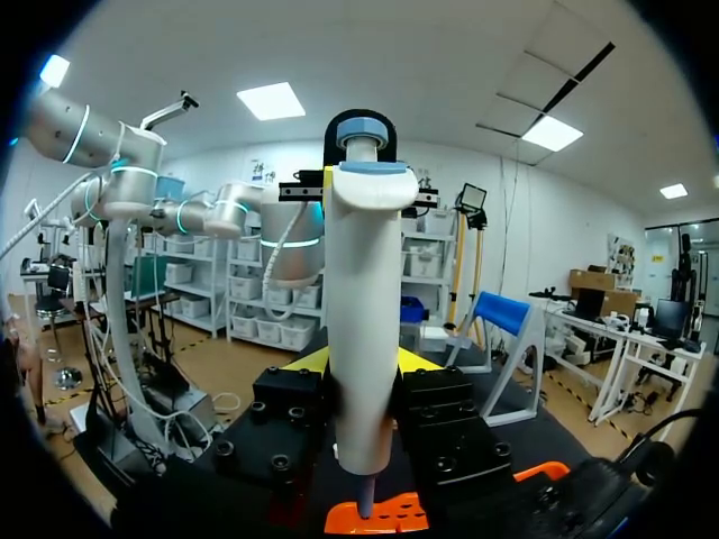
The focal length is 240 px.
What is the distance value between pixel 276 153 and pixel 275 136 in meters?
0.24

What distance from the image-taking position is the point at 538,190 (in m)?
2.56

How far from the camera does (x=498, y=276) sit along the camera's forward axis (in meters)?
2.61

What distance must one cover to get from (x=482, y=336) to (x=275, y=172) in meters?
3.39

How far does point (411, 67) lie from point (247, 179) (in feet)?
8.27

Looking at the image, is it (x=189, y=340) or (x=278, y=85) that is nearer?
(x=278, y=85)

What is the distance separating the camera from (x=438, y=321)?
222.5cm

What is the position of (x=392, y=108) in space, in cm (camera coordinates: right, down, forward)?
(28.5, -157.8, 204.1)

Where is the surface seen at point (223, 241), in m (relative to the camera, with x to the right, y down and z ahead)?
(-1.754, -0.261, 2.562)

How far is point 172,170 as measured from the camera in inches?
118.32

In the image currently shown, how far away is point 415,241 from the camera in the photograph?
7.645ft

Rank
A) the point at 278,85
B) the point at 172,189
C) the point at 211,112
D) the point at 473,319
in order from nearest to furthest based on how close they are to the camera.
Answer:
the point at 473,319, the point at 278,85, the point at 211,112, the point at 172,189

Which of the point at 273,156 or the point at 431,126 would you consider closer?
the point at 431,126

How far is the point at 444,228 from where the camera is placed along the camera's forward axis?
2169 mm

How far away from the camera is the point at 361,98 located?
1903 millimetres

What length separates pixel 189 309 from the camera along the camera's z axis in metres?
2.46

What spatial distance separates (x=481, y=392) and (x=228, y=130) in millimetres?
3522

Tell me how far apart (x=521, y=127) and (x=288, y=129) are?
2.76 m

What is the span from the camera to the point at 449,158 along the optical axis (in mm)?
2662

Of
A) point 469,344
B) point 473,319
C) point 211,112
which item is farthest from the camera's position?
point 211,112

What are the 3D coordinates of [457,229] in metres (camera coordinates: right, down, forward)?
(0.897, -0.322, 2.151)

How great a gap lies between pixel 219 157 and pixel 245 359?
294.0 centimetres

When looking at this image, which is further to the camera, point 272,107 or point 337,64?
point 272,107
